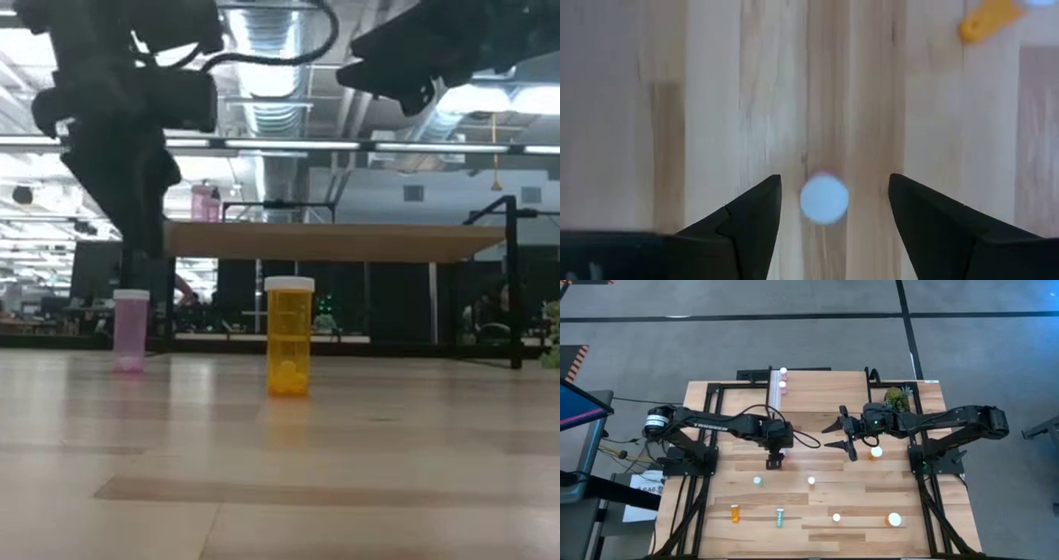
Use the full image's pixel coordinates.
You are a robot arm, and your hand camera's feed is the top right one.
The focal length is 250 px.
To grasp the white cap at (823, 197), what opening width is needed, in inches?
1.1
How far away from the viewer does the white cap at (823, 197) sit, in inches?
5.4
